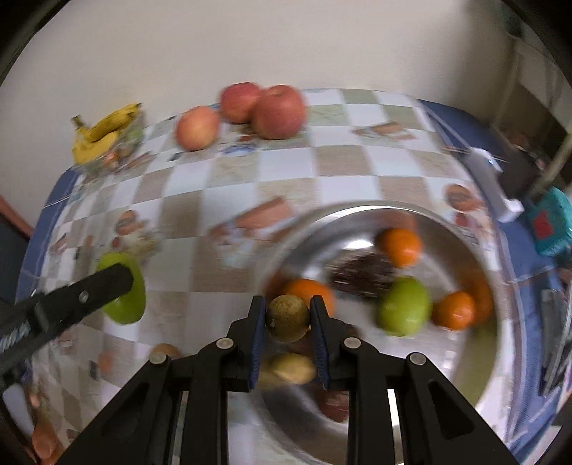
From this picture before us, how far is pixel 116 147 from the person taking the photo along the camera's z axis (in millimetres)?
293

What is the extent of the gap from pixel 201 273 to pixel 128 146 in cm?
33.7

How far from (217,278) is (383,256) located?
15.1 cm

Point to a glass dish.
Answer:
(125, 143)

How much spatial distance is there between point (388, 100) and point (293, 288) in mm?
367

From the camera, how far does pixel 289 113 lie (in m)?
0.24

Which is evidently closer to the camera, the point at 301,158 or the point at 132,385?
the point at 132,385

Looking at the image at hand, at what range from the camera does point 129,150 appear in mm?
334

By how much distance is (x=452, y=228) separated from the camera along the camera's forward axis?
0.16m

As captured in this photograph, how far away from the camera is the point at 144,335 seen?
184 mm

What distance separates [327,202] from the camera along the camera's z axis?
8.57 inches

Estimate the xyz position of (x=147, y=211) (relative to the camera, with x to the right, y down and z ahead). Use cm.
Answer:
(-18.7, -4.6, 25.3)

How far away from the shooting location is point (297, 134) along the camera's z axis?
0.931ft

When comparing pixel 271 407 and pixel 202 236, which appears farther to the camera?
pixel 202 236

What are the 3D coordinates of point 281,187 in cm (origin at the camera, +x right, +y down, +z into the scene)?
(-0.3, -6.3, 23.3)

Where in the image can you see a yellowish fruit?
(293,368)

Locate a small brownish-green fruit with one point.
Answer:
(288, 318)

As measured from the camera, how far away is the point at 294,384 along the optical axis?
0.499 feet

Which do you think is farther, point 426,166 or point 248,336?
point 426,166

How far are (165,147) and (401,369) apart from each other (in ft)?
1.42
